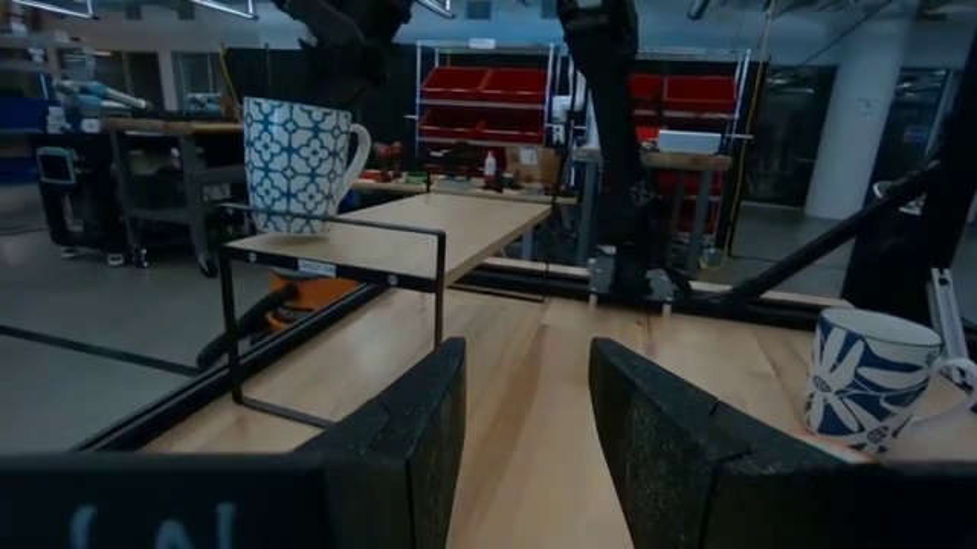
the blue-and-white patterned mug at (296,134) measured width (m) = 0.097
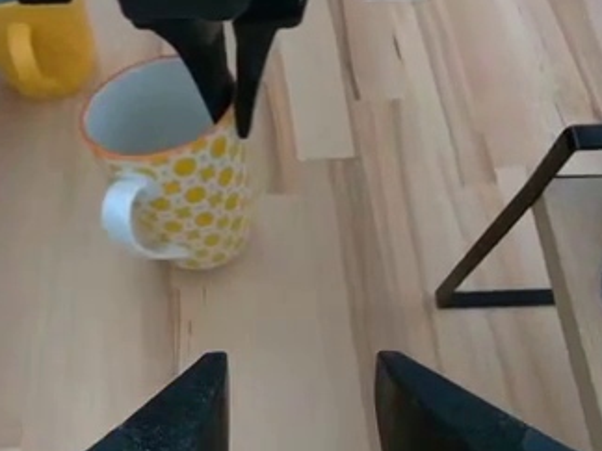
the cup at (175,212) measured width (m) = 0.072
